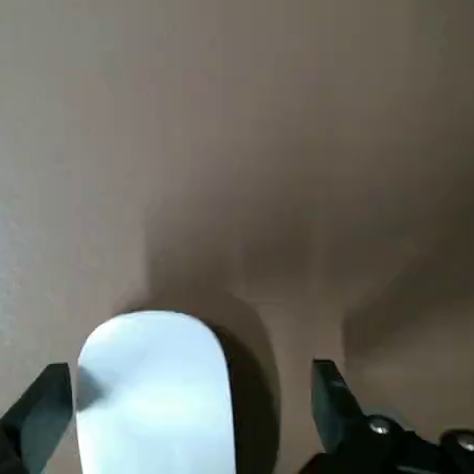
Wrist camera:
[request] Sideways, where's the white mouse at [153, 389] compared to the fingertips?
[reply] Left by 1.4 cm.
